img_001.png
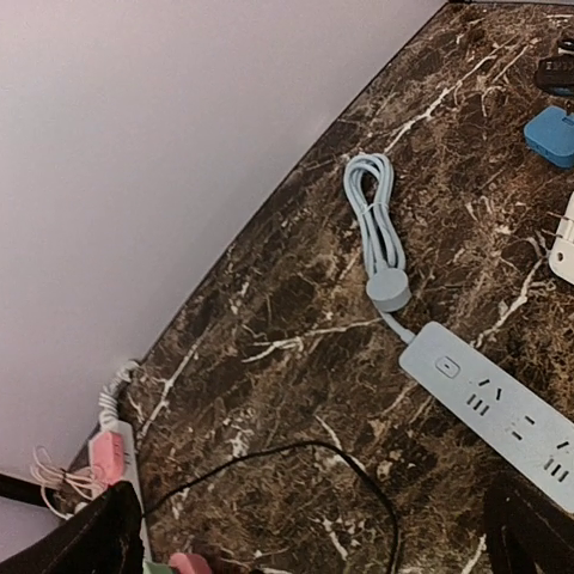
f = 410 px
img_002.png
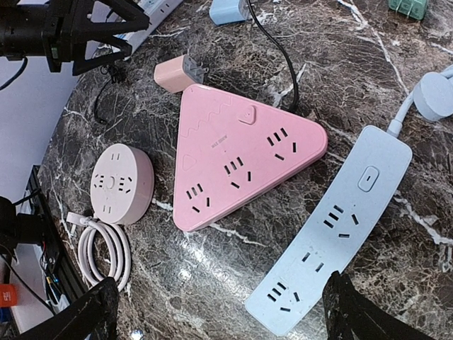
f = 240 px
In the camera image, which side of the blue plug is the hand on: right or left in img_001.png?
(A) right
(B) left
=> B
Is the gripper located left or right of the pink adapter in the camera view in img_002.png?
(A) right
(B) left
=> B
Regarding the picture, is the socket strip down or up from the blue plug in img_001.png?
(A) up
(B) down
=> B
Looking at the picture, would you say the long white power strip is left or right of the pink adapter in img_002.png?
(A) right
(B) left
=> A
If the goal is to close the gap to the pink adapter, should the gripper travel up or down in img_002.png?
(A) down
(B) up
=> B
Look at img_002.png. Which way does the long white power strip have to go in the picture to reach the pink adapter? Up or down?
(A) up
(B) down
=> A
